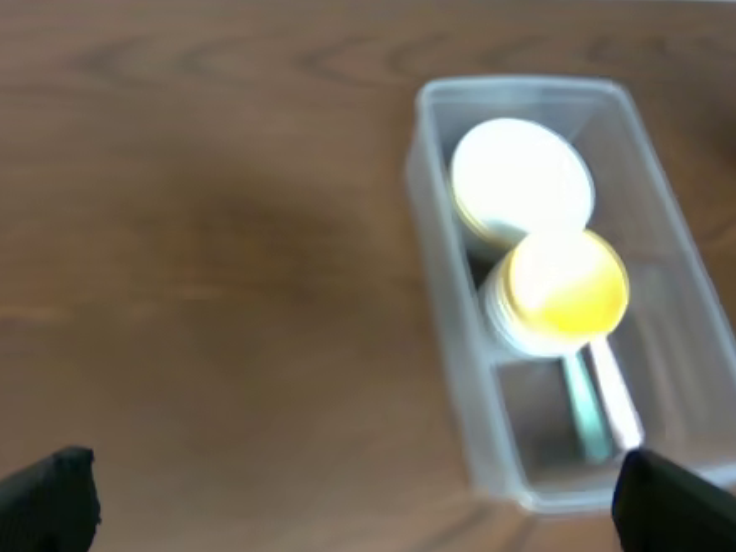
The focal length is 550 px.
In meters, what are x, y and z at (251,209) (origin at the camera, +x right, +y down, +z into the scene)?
(-0.100, -0.057, 0.464)

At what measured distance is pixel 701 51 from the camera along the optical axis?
2.216 ft

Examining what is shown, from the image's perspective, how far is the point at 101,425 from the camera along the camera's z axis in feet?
1.214

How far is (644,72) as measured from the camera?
0.637 metres

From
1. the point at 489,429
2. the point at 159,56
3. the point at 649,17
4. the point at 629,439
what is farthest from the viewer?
the point at 649,17

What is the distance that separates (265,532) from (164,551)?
0.215ft

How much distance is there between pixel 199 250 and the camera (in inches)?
17.27

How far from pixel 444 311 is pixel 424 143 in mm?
135

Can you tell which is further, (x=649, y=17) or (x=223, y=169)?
(x=649, y=17)

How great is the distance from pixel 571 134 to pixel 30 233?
18.33 inches

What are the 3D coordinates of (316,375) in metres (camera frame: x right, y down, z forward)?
(-0.040, 0.076, 0.415)

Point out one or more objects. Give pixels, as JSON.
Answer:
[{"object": "container", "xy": [444, 320]}]

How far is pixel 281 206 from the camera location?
0.470 metres

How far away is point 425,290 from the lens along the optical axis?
464 millimetres

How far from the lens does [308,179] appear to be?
19.17 inches

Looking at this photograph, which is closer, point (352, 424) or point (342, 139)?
point (352, 424)

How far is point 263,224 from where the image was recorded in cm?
46.0

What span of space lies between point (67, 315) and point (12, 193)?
0.119m
